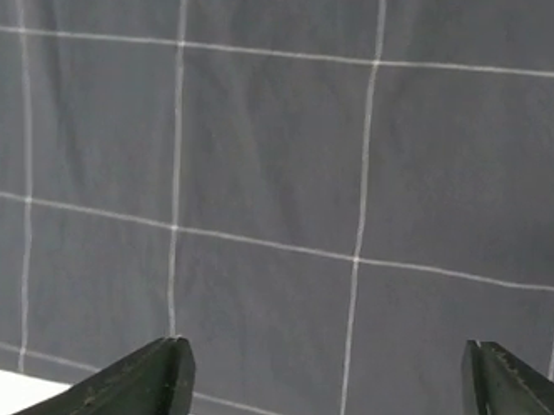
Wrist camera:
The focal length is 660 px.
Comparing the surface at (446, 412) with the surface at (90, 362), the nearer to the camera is the surface at (446, 412).
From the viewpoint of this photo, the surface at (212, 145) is 33.0 centimeters away.
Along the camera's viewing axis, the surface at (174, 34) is 33.0 centimeters out.
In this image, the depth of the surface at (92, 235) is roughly 36.7 centimeters.
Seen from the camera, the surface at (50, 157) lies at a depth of 37.1 centimeters.
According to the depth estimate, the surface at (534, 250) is 27.1 centimeters from the camera.
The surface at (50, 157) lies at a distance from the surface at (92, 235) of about 4.8 centimeters.
